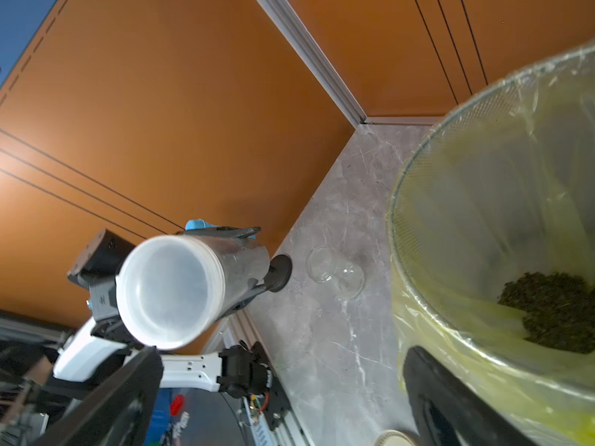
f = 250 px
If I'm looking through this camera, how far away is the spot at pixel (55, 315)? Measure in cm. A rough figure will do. about 63 cm
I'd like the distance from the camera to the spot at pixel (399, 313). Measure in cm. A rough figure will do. about 23 cm
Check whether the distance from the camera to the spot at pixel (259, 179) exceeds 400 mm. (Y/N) Y
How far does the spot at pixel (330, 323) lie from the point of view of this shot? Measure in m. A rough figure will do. about 0.60 m
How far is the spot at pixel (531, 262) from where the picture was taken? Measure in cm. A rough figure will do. about 36 cm
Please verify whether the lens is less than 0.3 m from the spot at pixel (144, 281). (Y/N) Y
